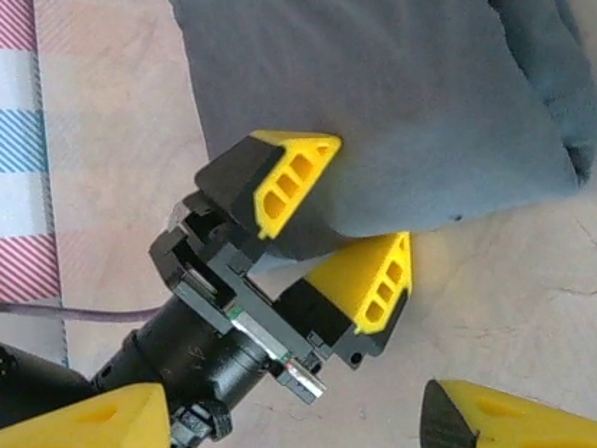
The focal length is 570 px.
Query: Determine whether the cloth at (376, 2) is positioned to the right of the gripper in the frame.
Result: yep
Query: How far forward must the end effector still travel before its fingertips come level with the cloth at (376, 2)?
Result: approx. 18.1 cm
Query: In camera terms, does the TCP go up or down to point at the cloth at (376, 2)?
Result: up
